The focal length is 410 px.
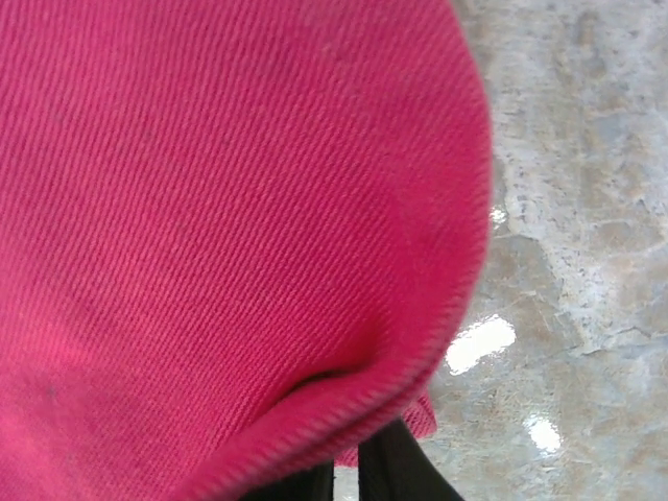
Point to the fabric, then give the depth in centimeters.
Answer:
(210, 209), 8.5 centimeters

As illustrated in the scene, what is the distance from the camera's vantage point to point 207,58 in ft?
0.250

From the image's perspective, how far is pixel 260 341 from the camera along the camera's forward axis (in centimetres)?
9.2

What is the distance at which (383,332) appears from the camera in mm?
88

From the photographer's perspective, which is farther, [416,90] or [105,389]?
[105,389]

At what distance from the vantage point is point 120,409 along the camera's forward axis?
0.100 m

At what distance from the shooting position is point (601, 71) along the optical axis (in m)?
0.076

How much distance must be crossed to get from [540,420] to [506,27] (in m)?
0.090

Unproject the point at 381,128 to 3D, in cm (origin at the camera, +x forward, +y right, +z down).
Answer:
(7.9, 0.8, -2.4)

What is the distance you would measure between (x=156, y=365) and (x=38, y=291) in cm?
3.1

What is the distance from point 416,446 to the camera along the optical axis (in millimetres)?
63

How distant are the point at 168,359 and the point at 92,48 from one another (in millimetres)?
67

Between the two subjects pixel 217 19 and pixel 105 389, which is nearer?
pixel 217 19

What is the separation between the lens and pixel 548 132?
8.0 cm

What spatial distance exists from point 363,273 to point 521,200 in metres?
0.036

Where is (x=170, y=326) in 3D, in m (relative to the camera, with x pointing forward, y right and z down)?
(0.093, -0.038, 0.017)

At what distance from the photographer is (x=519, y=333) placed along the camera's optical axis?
0.095 metres
